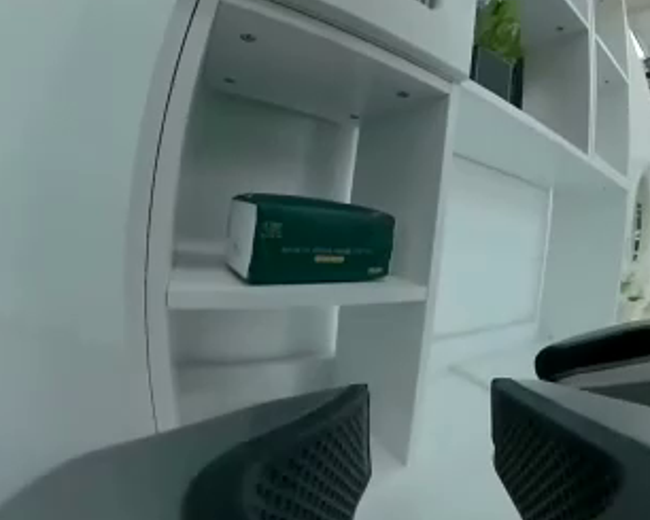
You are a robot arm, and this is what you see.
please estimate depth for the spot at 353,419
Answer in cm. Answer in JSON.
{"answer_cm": 9.2}
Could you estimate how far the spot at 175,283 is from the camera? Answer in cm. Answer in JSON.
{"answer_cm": 27.0}
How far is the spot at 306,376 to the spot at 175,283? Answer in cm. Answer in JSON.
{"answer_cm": 36.2}
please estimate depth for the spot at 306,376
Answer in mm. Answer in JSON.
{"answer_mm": 568}
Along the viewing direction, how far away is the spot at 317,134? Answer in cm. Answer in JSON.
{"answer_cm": 52.1}
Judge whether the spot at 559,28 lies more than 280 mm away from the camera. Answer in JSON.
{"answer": true}
